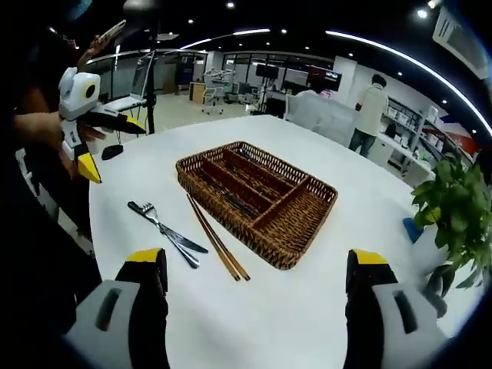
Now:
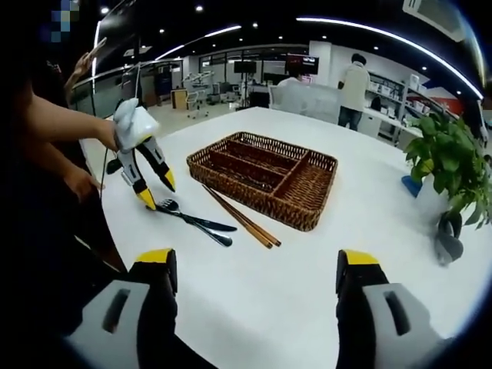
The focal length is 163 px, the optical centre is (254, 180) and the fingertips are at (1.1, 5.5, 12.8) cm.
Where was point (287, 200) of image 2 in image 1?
[270, 231]
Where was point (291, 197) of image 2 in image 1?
[276, 227]
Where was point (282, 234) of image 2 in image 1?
[254, 269]
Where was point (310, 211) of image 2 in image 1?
[289, 253]
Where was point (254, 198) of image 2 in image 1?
[232, 223]
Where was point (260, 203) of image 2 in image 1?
[239, 230]
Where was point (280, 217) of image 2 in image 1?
[257, 249]
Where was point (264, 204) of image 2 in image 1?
[242, 231]
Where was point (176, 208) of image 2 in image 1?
[154, 215]
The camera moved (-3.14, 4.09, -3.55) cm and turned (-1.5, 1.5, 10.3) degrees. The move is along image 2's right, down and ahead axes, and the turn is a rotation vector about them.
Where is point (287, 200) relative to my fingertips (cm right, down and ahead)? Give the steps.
Same point in image 1: (270, 231)
Lens distortion: small
Without the rotation = (270, 231) rotated by (1.5, -1.5, -10.3) degrees = (274, 223)
Disparity in y = 223 - 200 = 23 px
Pixels from centre = 223 - 180 = 43 px
Depth = (focal length * move down - pixels from centre * move ahead) / disparity = (163 * 4.09 - 43 * (-3.55)) / 23 = (666.67 - (-152.65)) / 23 = 819.32 / 23 = 35.6 cm
Right of the camera: about 7.5 cm
Down from the camera: about 4.5 cm
From the fingertips = (right, down, depth) - fingertips = (7.5, 4.5, 35.6) - (1.1, 5.5, 12.8) = (6.4, -1.0, 22.8) cm
Would closing now pinch that exact spot? no
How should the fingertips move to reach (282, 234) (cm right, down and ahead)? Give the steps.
Same point in image 1: (254, 269)
Lens distortion: too large to triangulate
Depth by eye: about 28.6 cm
Right of the camera: about 5.2 cm
Down from the camera: about 10.1 cm
From the fingertips = (right, down, depth) - fingertips = (5.2, 10.1, 28.6) - (1.1, 5.5, 12.8) = (4.1, 4.6, 15.8) cm
Would closing now pinch that exact spot? no
